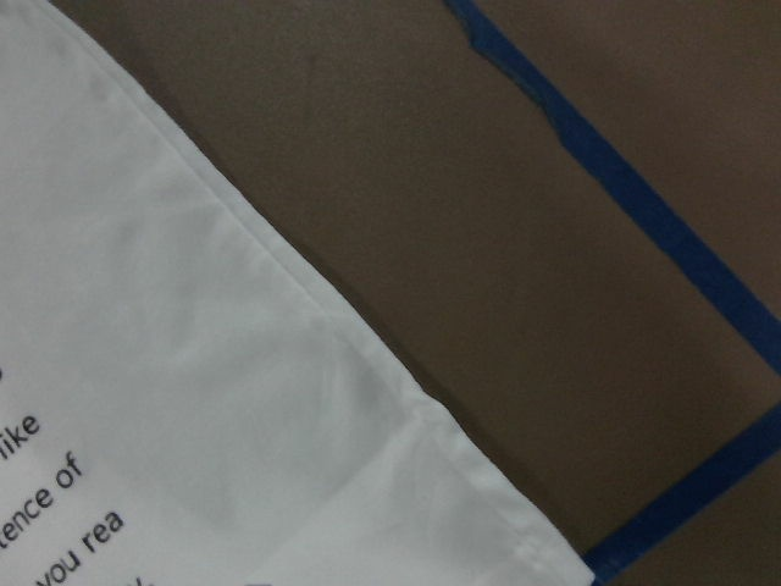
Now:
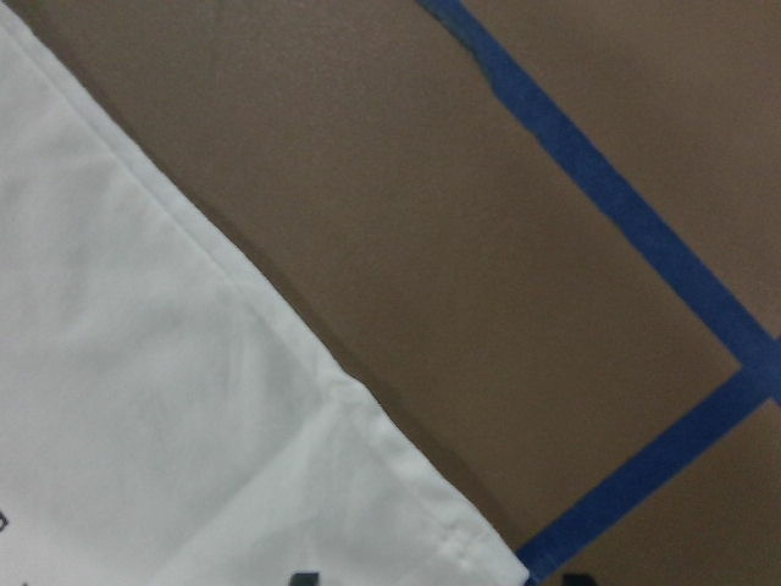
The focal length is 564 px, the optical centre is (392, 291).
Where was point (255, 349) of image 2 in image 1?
[345, 372]
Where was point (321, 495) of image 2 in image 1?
[405, 503]
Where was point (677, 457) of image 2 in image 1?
[732, 472]
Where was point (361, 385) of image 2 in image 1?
[441, 405]
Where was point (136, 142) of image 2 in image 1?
[237, 188]
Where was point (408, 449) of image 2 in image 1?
[484, 464]
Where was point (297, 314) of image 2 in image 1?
[382, 341]
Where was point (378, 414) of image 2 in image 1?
[457, 432]
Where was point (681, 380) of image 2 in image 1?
[735, 402]
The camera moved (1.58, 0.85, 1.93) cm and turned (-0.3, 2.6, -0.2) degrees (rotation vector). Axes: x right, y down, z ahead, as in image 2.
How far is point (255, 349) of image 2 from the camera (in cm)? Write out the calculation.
Same point in image 1: (345, 372)
Lens distortion: small
Without the rotation = (345, 372) rotated by (0.3, -2.6, 0.2) degrees = (319, 369)
Disparity in x = 319 - 255 = 64 px
Pixels from centre = 319 - 392 = -73 px
Depth = (focal length * move right - pixels from centre * move ahead) / disparity = (564 * 1.58 - (-73) * 1.93) / 64 = (891.12 - (-140.89)) / 64 = 1032.01 / 64 = 16.1 cm
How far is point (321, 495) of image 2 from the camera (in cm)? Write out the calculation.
Same point in image 1: (405, 503)
Lens distortion: small
Without the rotation = (405, 503) rotated by (0.3, -2.6, 0.2) degrees = (379, 500)
Disparity in x = 379 - 321 = 58 px
Pixels from centre = 379 - 392 = -13 px
Depth = (focal length * move right - pixels from centre * move ahead) / disparity = (564 * 1.58 - (-13) * 1.93) / 58 = (891.12 - (-25.09)) / 58 = 916.21 / 58 = 15.8 cm
